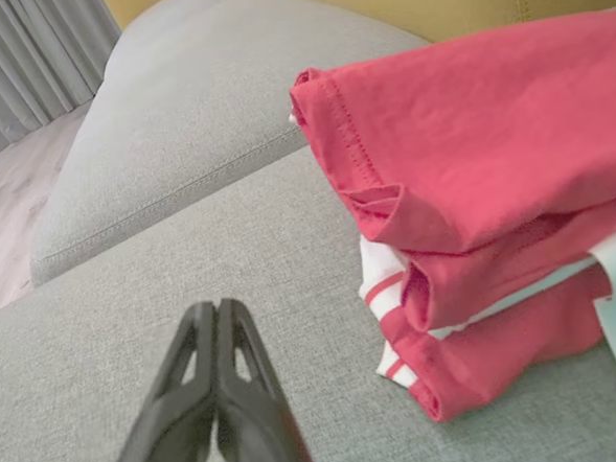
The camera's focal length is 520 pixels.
how far the surface at x=450, y=320 from the surface at x=380, y=420
Reply in plain English.
Answer: The distance is about 4.5 cm.
Measure how far the surface at x=180, y=81 and the surface at x=247, y=457 are from each other. Reply in plain English.
Answer: Straight line: 78.1 cm.
Estimate the camera's range to the surface at x=493, y=18. Reply in plain English.
Answer: Its depth is about 56.3 cm.
